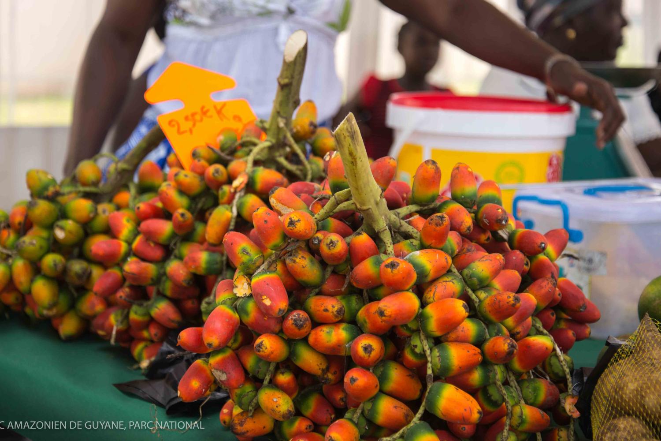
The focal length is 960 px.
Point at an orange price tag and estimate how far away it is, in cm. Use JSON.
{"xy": [196, 108], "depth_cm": 119.5}
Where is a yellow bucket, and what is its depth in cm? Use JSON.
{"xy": [480, 137], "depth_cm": 141.9}
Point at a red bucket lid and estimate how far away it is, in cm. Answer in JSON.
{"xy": [473, 102], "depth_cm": 150.7}
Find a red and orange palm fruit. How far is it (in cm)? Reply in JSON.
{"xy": [452, 404], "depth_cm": 90.5}
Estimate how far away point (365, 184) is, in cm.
93.6
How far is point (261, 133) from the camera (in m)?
1.158
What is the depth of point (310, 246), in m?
0.957
